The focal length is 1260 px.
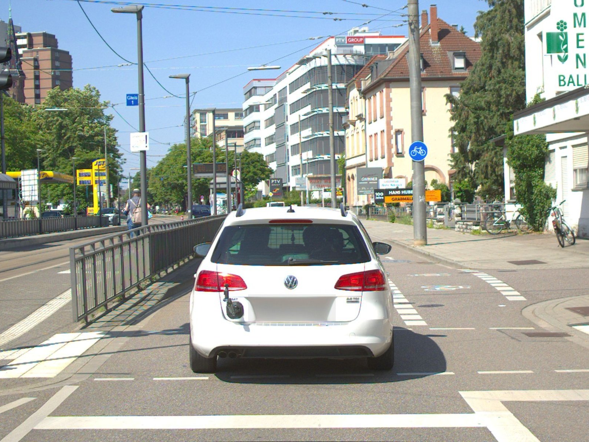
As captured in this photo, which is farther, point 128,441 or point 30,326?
point 30,326

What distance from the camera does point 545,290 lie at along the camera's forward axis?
1924 centimetres

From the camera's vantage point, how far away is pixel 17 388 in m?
10.4

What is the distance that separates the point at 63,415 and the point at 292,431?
1718 mm

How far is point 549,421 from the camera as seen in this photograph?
28.1 ft

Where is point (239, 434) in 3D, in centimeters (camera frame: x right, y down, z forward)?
(-36, 139, 826)

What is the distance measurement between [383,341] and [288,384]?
45.3 inches

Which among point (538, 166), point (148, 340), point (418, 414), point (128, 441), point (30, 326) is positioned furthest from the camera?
point (538, 166)

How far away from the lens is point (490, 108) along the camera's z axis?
6362 centimetres

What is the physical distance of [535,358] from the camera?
12.1m

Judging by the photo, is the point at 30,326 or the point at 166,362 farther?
the point at 30,326

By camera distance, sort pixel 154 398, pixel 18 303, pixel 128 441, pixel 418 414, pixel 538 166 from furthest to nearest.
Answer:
1. pixel 538 166
2. pixel 18 303
3. pixel 154 398
4. pixel 418 414
5. pixel 128 441

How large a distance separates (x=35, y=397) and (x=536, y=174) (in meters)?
35.0

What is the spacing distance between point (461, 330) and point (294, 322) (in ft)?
16.0

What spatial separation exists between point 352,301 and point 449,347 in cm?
338

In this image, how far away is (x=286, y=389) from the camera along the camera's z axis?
33.3ft

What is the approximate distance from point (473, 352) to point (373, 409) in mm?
3583

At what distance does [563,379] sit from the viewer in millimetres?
10490

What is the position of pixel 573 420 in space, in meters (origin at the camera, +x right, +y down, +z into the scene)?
(1.93, 1.37, 8.72)

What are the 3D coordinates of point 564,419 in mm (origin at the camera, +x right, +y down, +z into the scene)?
(1873, 1370, 8756)

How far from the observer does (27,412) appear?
922 cm

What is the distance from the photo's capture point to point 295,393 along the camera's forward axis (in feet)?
33.0
